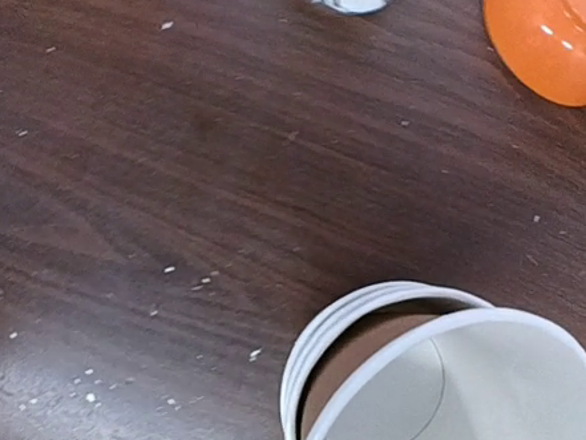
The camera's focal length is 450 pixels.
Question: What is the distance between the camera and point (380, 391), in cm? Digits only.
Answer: 17.0

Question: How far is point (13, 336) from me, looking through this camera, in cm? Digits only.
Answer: 23.1

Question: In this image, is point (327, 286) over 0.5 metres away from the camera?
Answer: nope

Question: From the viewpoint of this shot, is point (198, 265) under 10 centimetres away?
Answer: nope

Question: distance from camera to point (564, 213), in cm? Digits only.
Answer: 26.7

